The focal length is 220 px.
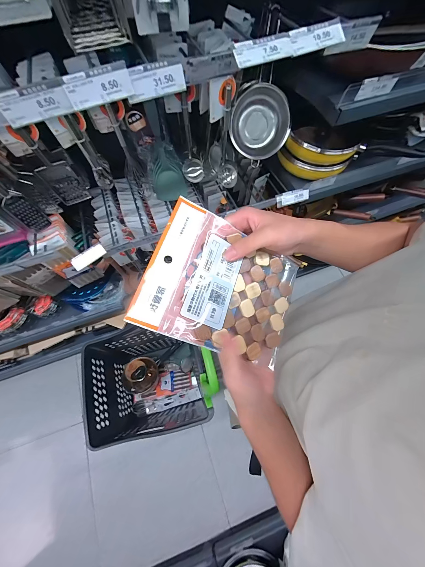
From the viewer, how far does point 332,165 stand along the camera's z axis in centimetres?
73.5

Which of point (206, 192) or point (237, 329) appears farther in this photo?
point (206, 192)

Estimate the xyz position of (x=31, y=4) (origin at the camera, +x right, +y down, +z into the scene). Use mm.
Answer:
(-274, -424, 356)

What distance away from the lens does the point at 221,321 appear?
258 mm

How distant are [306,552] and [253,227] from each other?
1.229ft

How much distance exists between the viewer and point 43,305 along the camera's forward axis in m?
1.030

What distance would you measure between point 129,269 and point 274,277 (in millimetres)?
898

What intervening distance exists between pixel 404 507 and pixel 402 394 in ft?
0.235

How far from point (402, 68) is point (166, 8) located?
19.78 inches

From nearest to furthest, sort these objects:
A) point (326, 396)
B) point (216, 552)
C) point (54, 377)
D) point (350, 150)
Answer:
point (326, 396) < point (350, 150) < point (216, 552) < point (54, 377)

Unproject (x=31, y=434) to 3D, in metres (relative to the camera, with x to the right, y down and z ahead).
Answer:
(-1.002, 0.837, 1.260)

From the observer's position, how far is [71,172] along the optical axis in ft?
2.143

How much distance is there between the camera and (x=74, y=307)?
110.5 cm

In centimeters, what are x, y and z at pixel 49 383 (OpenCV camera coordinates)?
(-104.5, 64.0, 146.3)

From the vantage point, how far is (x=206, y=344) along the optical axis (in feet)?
0.813

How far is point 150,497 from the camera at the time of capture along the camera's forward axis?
118.6 cm

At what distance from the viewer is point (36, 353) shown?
3.958 feet

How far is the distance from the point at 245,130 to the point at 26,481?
199.7 centimetres

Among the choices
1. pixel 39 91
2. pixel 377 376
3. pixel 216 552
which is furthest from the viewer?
pixel 216 552

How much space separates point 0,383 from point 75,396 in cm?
52.5

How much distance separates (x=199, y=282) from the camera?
0.256 metres

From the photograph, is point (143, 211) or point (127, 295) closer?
point (143, 211)

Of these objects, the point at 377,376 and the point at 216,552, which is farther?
the point at 216,552
